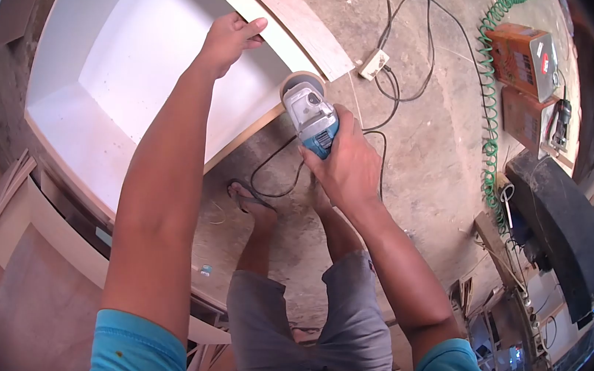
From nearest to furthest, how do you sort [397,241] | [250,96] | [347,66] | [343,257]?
1. [397,241]
2. [347,66]
3. [343,257]
4. [250,96]

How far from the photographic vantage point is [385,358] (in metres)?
0.38

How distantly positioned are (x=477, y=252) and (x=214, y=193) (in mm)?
1689

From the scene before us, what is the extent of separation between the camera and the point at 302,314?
5.259 ft

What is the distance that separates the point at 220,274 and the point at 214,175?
0.69 meters

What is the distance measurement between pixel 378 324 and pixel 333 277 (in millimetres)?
197

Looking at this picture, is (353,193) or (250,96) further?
(250,96)

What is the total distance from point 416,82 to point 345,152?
21.79 inches

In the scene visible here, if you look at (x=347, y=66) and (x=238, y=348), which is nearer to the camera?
(x=347, y=66)

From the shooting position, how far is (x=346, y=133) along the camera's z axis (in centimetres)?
28.8

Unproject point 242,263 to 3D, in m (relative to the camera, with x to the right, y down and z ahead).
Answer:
(-0.171, 0.249, 0.675)

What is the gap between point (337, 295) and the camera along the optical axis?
1.715ft

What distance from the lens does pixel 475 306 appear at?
171.1cm

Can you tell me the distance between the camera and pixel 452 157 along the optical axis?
2.519 feet

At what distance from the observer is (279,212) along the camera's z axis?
0.97 meters

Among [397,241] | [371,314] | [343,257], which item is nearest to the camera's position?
[397,241]

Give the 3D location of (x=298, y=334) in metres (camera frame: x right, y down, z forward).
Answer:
(0.035, 1.311, 1.679)

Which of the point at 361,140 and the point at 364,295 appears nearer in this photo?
the point at 361,140

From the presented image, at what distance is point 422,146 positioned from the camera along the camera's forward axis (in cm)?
76.1

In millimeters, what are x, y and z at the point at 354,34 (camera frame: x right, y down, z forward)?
(175, -448, 547)

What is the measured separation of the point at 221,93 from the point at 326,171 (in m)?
0.52

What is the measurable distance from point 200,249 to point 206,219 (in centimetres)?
23.8

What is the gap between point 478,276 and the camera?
1.36m
